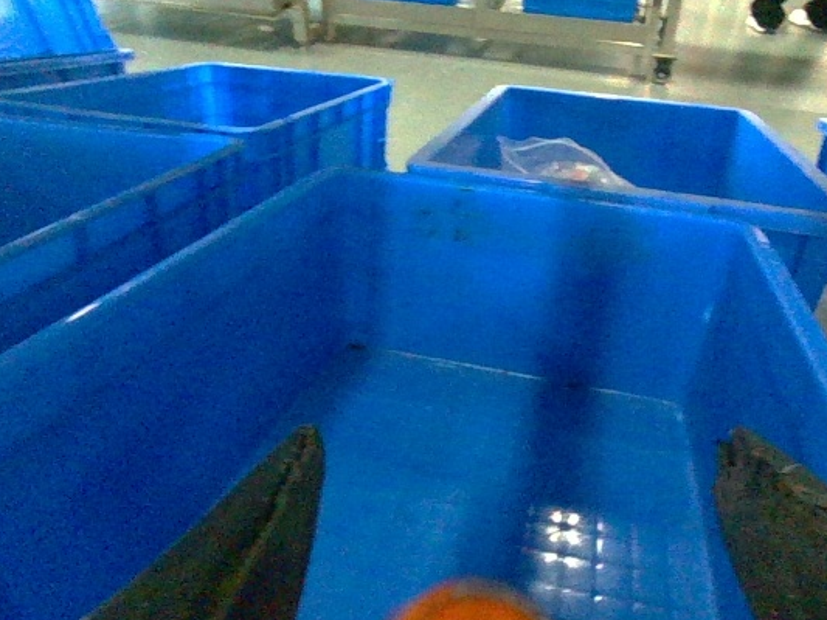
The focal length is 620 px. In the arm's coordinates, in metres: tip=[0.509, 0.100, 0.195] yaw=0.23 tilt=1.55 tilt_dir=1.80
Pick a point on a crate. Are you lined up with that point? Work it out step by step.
Crate: pixel (511, 358)
Going straight down, the gripper lands: below the image
Gap right in the image ≈ 0.037 m
Gap up in the image ≈ 0.350 m
Image right, in the arm's axes = (cos(yaw), sin(yaw)) = (cos(0.23), sin(0.23)) = (0.974, 0.228)
Image up, in the arm's axes = (-sin(yaw), cos(yaw)) = (-0.228, 0.974)
Move = gap right × image right + gap up × image up = 0.037 × (0.974, 0.228) + 0.350 × (-0.228, 0.974) = (-0.044, 0.349) m
Goal = tip + move = (0.509, 0.100) + (-0.044, 0.349) = (0.465, 0.449) m
Distance to move = √((-0.044)² + 0.349²) = 0.352 m
Lined up (within 0.02 m)? 0.352 ≥ 0.02, so no
